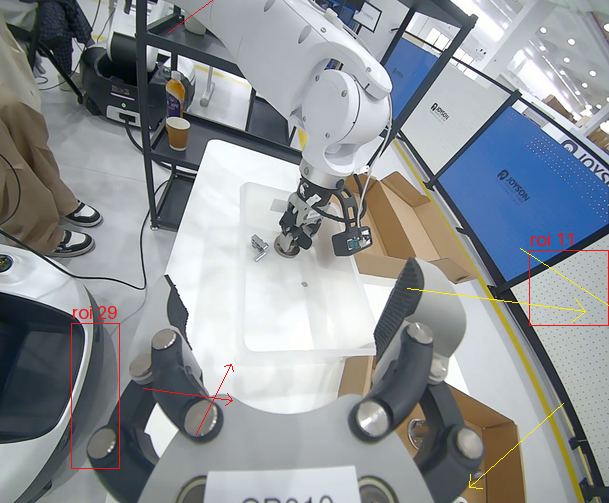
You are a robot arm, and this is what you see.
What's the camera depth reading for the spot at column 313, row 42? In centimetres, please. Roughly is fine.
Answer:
24 cm
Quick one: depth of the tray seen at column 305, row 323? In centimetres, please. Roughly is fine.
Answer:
37 cm
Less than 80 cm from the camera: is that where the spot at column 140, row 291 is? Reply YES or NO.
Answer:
NO
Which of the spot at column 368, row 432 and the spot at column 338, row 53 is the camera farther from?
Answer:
the spot at column 338, row 53
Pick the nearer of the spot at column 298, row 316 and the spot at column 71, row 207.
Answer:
the spot at column 298, row 316
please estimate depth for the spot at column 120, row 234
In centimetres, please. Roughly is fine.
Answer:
111 cm
